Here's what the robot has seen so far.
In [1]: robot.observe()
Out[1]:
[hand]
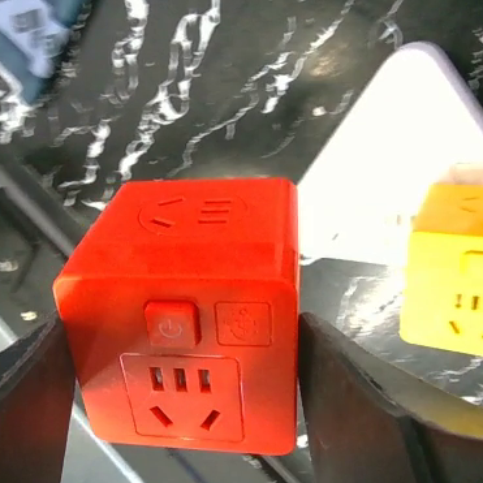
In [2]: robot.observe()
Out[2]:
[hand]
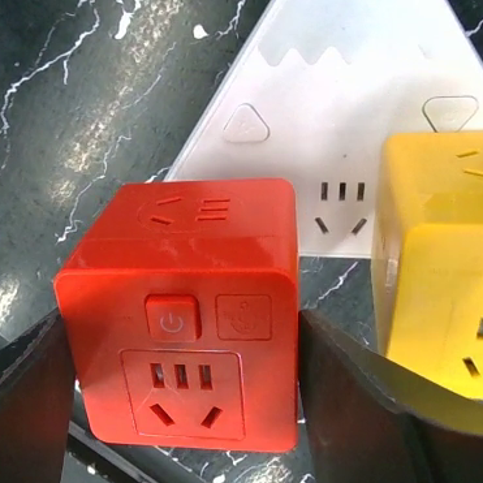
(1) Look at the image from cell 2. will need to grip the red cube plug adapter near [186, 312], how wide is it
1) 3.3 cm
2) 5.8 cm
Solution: 2
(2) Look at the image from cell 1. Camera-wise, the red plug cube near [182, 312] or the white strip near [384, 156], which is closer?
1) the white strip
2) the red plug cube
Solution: 2
